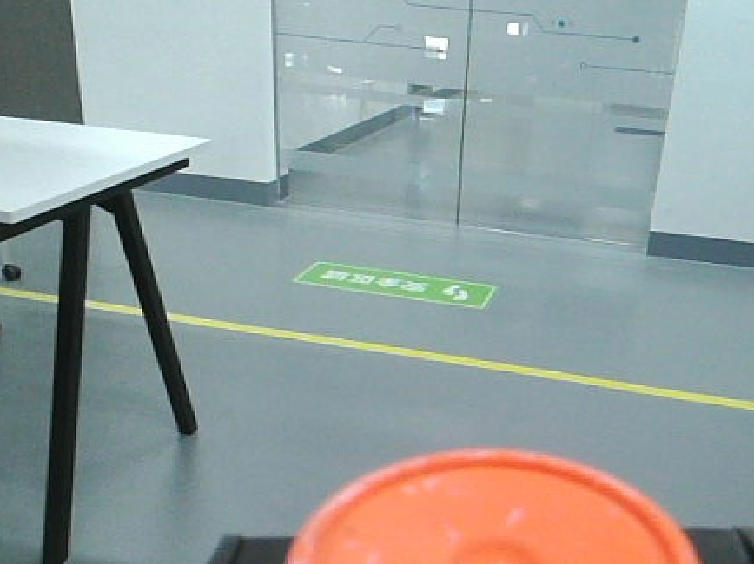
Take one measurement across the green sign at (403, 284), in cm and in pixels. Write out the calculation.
Actual size ≈ 75.2 cm
Edges: (304, 270), (490, 297)
Size in the image = √((490 - 304)² + (297 - 270)²) = 188 px
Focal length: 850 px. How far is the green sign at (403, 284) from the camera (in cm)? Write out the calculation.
Depth = focal length · actual size / size in the image = 850 · 75.2 / 188 = 340.0 cm
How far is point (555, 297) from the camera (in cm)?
330.5
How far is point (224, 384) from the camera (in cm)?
243.4
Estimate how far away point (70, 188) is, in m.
1.470
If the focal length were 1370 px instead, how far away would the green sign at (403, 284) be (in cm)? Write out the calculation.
Depth = focal length · actual size / size in the image = 1370 · 75.2 / 188 = 548.0 cm
